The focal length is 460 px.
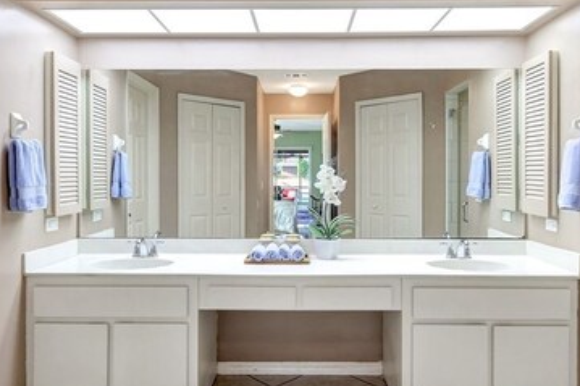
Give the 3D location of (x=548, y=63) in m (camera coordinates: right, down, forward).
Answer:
(1.39, -0.70, 2.45)

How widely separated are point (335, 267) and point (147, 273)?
98 centimetres

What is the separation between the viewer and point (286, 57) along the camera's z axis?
2844mm

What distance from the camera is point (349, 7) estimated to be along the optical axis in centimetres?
233

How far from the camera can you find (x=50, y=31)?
257 centimetres

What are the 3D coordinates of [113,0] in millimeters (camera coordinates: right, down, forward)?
(-872, -957, 2277)

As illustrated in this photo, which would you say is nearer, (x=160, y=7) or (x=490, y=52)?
(x=160, y=7)

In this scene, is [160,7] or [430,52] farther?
[430,52]

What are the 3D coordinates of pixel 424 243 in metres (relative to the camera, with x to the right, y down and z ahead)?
(0.83, 0.31, 2.84)

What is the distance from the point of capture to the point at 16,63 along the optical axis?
7.43 ft

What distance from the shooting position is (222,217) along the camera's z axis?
2907mm

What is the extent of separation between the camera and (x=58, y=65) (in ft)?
8.31

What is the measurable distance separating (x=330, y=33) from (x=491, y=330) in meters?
1.89

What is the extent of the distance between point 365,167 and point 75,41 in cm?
195

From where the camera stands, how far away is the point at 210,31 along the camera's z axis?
9.05ft

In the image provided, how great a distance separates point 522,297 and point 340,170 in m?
1.22

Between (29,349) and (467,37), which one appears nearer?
(29,349)

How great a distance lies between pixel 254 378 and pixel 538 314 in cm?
165

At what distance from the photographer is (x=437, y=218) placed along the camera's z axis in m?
2.83

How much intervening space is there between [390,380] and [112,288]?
1614 mm

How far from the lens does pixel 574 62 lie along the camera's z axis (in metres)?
2.30
